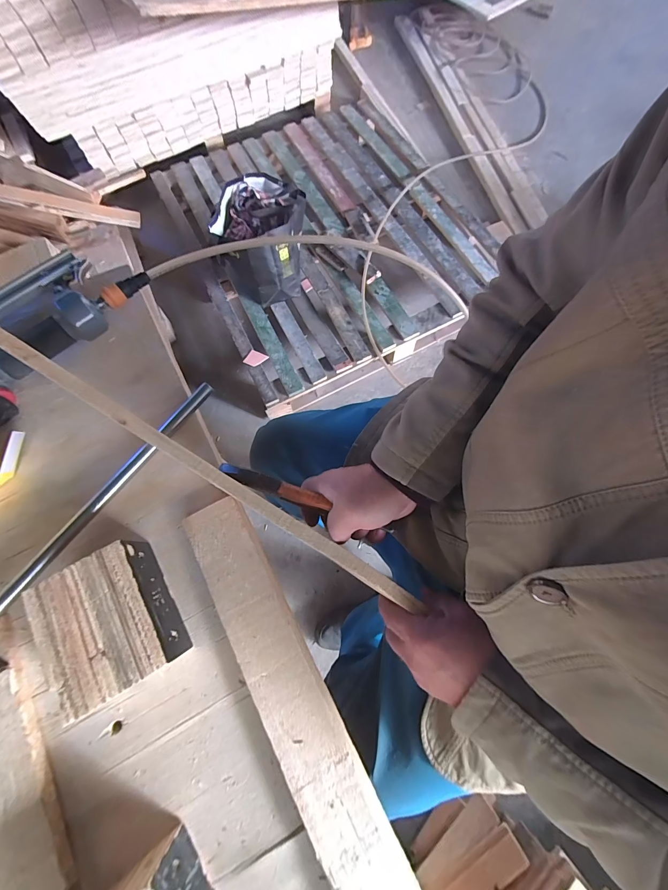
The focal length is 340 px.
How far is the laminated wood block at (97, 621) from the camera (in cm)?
32.2
